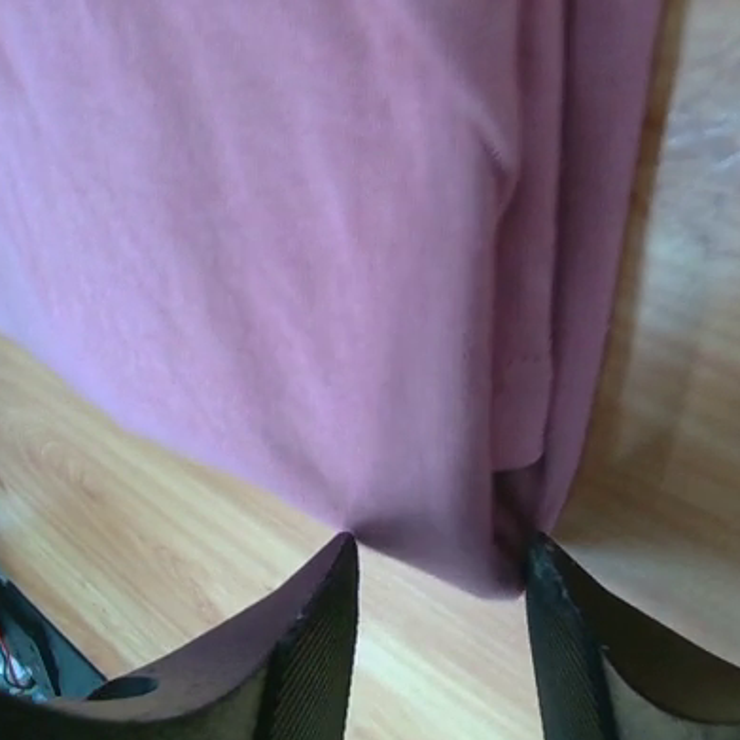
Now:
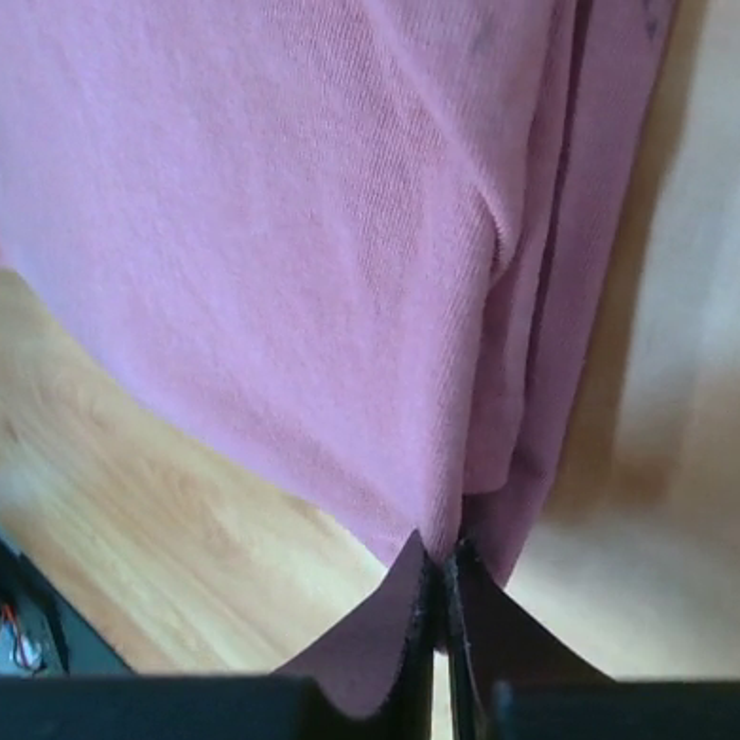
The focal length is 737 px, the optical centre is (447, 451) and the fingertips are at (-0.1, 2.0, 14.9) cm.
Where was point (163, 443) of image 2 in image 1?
[152, 522]
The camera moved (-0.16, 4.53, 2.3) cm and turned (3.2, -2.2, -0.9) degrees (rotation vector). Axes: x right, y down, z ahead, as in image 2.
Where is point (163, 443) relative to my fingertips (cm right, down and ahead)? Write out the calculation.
In image 1: (152, 522)
Lens distortion: small
With the camera's turn undone = (152, 522) rotated by (-3.2, 2.2, 0.9) degrees = (181, 558)
Parallax in y = 558 - 443 = 115 px
Pixels from centre = 558 - 451 = 107 px
Depth = (focal length * move down - pixels from centre * move ahead) / parallax = (737 * 4.53 - 107 * 2.3) / 115 = (3338.61 - 246.1) / 115 = 3092.51 / 115 = 26.9 cm
Right of the camera = (x - centre x) * depth / focal length = (163 - 447) * 26.9 / 737 = -10.4 cm
Down from the camera = (y - centre y) * depth / focal length = (443 - 451) * 26.9 / 737 = -0.3 cm
Offset = (right, down, depth) - fingertips = (-10.4, -0.3, 26.9) - (-0.1, 2.0, 14.9) = (-10.3, -2.3, 12.0) cm
Between the fingers? no
